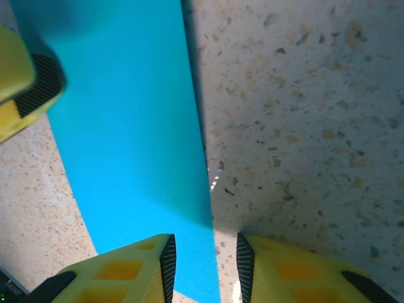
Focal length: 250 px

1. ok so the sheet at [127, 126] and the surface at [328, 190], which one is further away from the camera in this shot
the sheet at [127, 126]
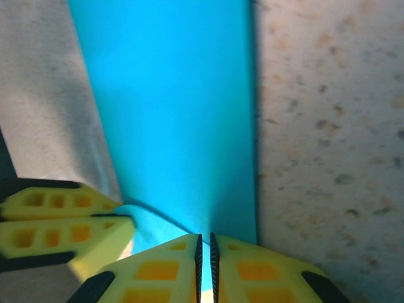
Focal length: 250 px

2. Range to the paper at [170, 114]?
Somewhere near 9.1 cm.
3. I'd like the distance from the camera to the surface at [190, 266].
Roughly 6.6 cm from the viewpoint.
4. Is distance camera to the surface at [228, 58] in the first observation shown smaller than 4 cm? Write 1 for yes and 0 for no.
0
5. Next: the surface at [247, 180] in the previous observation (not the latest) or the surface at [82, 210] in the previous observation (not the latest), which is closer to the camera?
The surface at [247, 180] in the previous observation (not the latest).
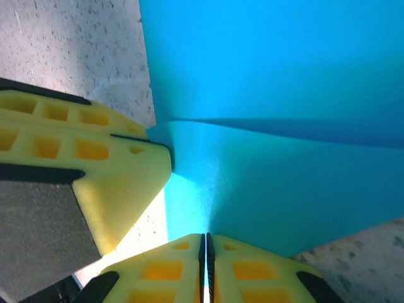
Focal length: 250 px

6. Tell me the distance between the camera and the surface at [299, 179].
6.1 cm or so.
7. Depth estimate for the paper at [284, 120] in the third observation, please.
Around 6.1 cm.
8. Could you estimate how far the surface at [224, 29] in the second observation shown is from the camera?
The depth is 6.4 cm.
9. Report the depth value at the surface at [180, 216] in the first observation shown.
The surface at [180, 216] in the first observation shown sits about 10.7 cm away.
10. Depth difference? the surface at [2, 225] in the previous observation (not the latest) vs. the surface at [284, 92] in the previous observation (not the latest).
5.2 cm behind.
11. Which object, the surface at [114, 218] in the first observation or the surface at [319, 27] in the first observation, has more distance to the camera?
The surface at [114, 218] in the first observation.
